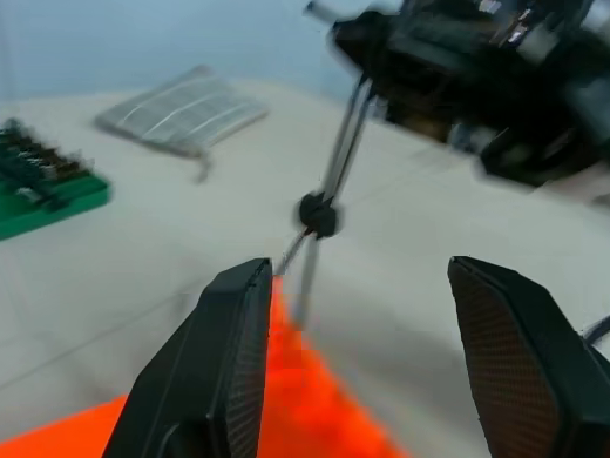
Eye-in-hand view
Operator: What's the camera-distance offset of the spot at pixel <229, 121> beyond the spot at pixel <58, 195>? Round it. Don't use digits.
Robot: twenty-one centimetres
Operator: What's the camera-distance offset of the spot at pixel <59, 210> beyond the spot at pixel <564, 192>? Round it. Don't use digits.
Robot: nineteen centimetres
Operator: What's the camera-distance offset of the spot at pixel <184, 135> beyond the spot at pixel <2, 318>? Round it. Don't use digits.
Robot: twenty-five centimetres
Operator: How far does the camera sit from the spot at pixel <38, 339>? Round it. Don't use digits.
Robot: twenty-five centimetres
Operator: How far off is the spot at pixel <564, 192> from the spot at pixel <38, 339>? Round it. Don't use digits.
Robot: twenty-six centimetres
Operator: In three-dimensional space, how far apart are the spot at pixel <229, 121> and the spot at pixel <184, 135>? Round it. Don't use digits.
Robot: eight centimetres
